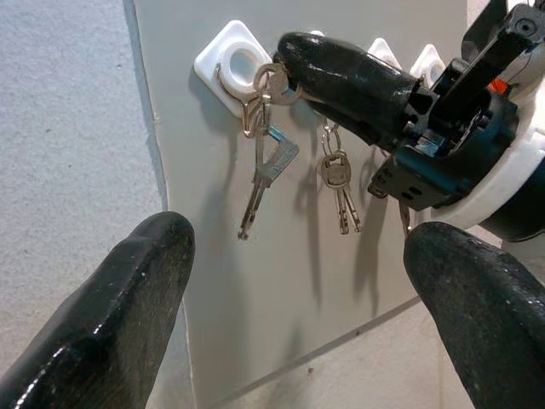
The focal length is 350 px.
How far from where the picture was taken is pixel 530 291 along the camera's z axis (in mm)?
63

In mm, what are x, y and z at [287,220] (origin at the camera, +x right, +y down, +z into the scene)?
(6, 11, 231)

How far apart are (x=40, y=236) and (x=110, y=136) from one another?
5.7 cm

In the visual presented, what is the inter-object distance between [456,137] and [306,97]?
0.07 meters

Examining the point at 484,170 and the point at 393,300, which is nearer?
the point at 484,170

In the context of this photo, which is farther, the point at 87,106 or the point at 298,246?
the point at 298,246

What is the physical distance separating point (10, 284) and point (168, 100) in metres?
0.12

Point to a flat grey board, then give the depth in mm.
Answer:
(289, 282), 244 mm

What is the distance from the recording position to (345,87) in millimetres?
155

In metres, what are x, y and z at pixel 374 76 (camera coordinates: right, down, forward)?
(0.042, -0.056, 0.151)

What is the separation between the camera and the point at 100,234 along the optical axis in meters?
0.18

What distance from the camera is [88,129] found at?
166mm

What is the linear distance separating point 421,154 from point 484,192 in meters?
0.03

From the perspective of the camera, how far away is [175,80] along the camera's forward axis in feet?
0.59

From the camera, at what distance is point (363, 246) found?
281mm

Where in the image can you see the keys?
(260, 175)

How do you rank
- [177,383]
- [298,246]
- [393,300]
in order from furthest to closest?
[393,300] > [298,246] > [177,383]

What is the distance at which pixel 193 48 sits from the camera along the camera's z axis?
0.599 ft

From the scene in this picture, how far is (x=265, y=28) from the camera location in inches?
7.92
